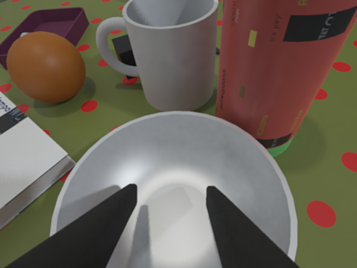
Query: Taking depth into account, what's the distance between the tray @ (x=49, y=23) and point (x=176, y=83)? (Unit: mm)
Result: 291 millimetres
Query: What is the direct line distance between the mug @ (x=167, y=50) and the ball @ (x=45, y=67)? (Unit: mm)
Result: 110 millimetres
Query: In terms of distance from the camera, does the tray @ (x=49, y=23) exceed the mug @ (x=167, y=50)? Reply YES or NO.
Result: YES
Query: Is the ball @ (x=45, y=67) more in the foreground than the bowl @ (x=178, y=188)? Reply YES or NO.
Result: NO
